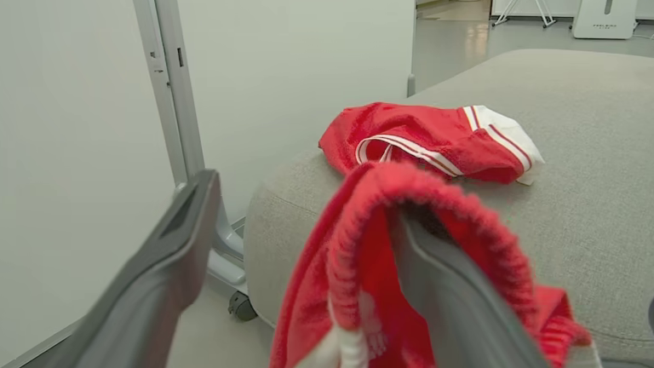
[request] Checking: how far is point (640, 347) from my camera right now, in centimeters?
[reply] Depth: 35.4 centimeters.
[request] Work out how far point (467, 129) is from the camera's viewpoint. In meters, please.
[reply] Point (467, 129) sits about 0.504 meters away.
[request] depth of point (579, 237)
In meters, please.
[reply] Close to 0.431 meters.
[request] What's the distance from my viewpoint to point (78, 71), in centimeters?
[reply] Looks like 60.8 centimeters.
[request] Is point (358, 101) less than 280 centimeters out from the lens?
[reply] Yes.
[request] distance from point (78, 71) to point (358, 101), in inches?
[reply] About 32.3 inches, straight-line.
